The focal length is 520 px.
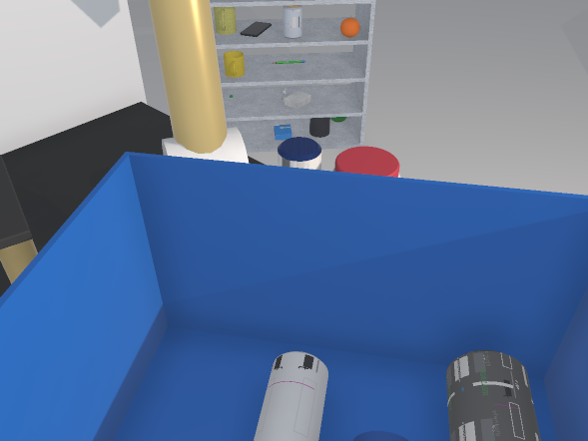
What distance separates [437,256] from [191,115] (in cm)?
26.1

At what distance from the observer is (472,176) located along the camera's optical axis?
2.02 meters

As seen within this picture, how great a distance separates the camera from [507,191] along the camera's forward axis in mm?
392

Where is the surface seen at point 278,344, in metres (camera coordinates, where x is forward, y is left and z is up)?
(0.550, 0.017, -0.131)

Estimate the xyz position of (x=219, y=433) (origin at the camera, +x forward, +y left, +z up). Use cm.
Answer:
(47.3, 6.7, -19.2)

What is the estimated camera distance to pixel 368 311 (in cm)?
49.9

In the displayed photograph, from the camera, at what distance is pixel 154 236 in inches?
19.27

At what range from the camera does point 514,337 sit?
48.5 cm

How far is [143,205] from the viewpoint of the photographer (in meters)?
0.47

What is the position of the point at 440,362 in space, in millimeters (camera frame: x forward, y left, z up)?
(526, -148, -144)

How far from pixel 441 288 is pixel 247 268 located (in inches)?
7.07

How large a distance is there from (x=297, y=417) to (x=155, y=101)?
2365 mm

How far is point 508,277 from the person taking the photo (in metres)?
0.44

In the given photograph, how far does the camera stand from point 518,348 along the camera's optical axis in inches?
19.43

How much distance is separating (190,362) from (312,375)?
0.14m

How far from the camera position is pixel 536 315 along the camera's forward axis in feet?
1.52
